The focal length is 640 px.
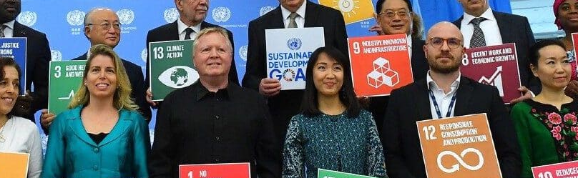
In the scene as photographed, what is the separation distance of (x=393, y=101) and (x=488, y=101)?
42cm

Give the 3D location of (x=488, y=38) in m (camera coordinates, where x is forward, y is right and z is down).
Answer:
(3.86, 1.15, -0.30)

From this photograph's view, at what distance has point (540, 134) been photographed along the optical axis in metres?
3.18

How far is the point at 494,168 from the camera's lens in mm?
2776

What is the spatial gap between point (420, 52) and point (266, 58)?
998mm

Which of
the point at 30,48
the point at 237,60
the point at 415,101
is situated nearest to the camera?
the point at 415,101

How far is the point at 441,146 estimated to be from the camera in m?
2.81

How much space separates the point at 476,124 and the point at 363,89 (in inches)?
25.3

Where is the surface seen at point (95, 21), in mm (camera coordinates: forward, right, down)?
(4081, -1253, -436)

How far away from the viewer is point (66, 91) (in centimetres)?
336

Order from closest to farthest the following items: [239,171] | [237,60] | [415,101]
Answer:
[239,171] → [415,101] → [237,60]

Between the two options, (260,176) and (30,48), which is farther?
(30,48)

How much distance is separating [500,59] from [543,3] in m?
8.14

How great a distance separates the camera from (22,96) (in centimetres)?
331

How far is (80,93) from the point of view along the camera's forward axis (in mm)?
3101

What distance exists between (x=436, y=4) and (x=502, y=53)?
5.01 meters

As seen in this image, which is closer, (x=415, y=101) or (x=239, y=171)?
(x=239, y=171)

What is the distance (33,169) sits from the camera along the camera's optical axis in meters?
2.90

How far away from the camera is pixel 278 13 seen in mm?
3806

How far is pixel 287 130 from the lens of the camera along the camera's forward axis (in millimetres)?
3135

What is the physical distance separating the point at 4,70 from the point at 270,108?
1399mm

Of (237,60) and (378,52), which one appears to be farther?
(237,60)

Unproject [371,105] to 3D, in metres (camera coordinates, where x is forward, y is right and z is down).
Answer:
(3.57, 0.45, 0.09)
